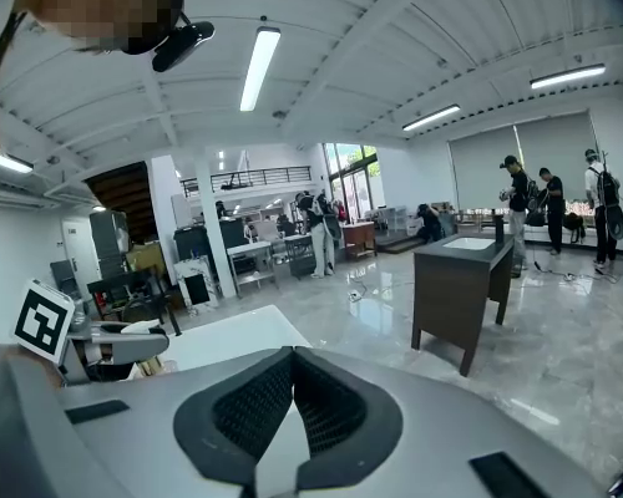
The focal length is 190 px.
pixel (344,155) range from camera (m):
5.025
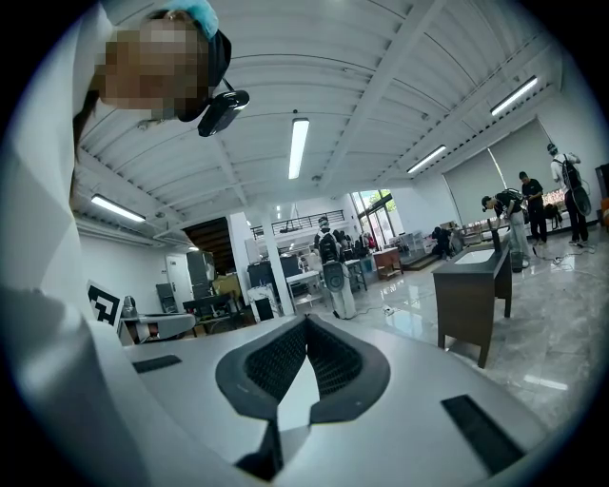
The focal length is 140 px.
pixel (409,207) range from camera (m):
4.354
